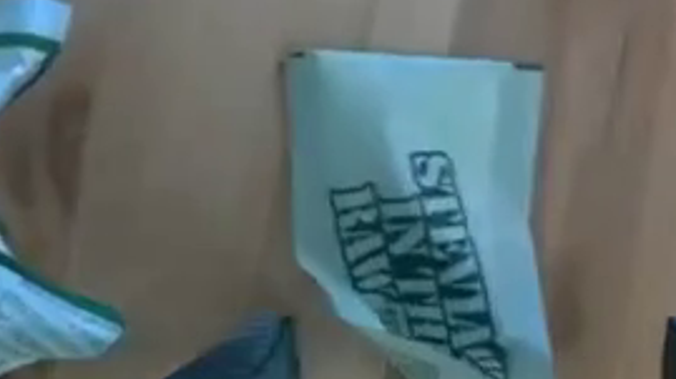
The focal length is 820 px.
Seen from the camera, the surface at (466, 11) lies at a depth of 11 cm.
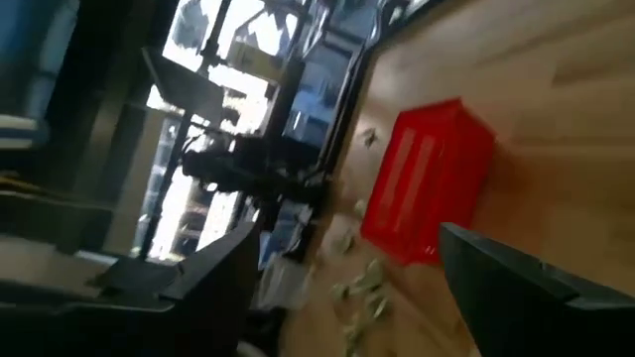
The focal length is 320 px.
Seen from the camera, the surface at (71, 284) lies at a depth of 249 cm.
